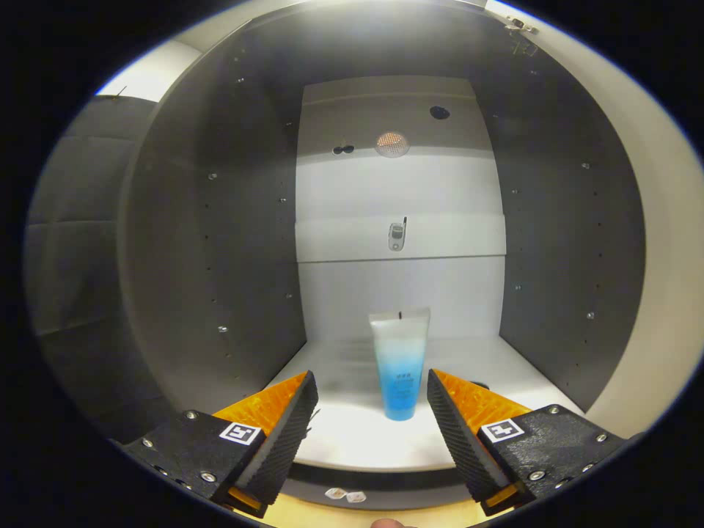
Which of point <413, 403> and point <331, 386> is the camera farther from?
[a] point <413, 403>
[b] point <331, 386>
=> b
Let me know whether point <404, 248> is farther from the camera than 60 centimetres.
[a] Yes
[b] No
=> b
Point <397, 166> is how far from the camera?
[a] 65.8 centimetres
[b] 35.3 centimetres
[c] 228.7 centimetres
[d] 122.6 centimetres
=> b
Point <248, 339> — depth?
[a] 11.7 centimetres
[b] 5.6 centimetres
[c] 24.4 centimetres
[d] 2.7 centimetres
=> c
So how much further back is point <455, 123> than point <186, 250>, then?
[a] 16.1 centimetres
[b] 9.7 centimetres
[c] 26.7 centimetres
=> a
